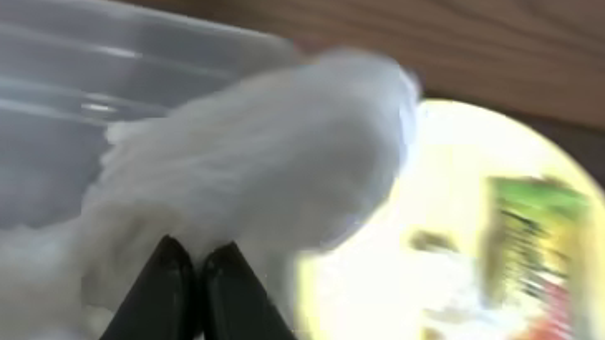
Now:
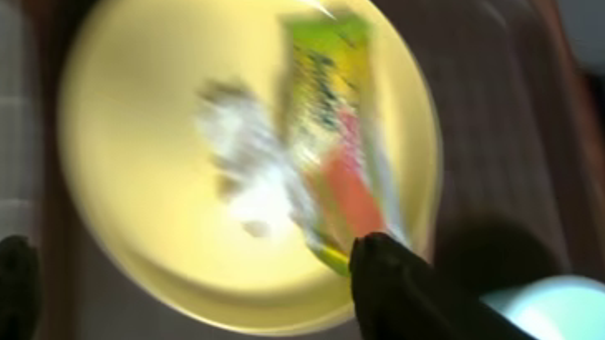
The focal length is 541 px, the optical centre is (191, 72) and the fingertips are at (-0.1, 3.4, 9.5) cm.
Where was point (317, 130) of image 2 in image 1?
[524, 298]
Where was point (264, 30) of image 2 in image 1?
[474, 188]
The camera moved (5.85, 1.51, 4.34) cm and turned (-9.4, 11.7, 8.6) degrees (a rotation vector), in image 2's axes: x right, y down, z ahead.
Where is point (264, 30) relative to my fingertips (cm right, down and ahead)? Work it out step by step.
Match in image 1: (474, 188)
Lens distortion: small
Without the rotation = (474, 188) rotated by (9.4, -11.7, -8.6) degrees = (349, 61)
Shift in x = 349 - 264 = 85 px
Pixels from centre = 349 - 191 = 158 px
Depth = (focal length * move right - pixels from centre * move ahead) / shift = (541 * 5.85 - 158 * 4.34) / 85 = (3164.85 - 685.72) / 85 = 2479.13 / 85 = 29.2 cm
Right of the camera = (x - centre x) * depth / focal length = (264 - 191) * 29.2 / 541 = 3.9 cm
Down from the camera = (y - centre y) * depth / focal length = (30 - 72) * 29.2 / 541 = -2.3 cm
From the fingertips = (right, down, depth) - fingertips = (3.9, -2.3, 29.2) - (-0.1, 3.4, 9.5) = (4.0, -5.7, 19.7) cm
Between the fingers? no
